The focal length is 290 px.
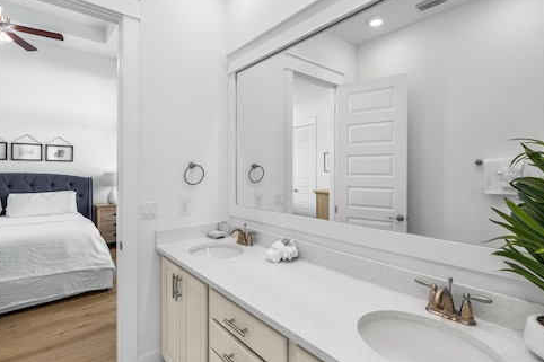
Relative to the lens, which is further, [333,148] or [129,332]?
[129,332]

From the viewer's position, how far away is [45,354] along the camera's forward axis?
2133 millimetres

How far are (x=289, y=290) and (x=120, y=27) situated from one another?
5.95 feet

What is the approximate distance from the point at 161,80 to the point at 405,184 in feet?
5.25

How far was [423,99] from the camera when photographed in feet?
3.86

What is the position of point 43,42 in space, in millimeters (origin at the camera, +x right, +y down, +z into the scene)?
(-3386, -2066, 4206)

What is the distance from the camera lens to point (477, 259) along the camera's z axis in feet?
3.33

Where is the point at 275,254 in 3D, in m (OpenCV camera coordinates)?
(0.02, 0.39, 1.59)

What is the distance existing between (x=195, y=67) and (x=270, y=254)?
4.59 ft

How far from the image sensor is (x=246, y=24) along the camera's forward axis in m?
2.00

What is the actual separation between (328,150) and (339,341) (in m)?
0.96

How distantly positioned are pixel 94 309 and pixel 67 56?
3.90 m

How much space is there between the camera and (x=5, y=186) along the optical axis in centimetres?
405

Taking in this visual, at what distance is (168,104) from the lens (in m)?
1.93

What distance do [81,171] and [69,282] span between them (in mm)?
2402

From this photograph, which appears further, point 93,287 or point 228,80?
point 93,287

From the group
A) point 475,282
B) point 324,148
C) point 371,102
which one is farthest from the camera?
point 324,148

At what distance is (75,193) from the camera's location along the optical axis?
4.41 meters

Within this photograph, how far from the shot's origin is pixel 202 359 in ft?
4.77

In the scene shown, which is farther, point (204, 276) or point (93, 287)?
point (93, 287)

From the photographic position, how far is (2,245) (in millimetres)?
2665

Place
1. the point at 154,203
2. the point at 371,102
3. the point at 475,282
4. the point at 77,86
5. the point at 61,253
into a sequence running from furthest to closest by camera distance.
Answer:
the point at 77,86, the point at 61,253, the point at 154,203, the point at 371,102, the point at 475,282

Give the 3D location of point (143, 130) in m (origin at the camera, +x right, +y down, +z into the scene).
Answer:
(-0.81, -0.33, 1.84)
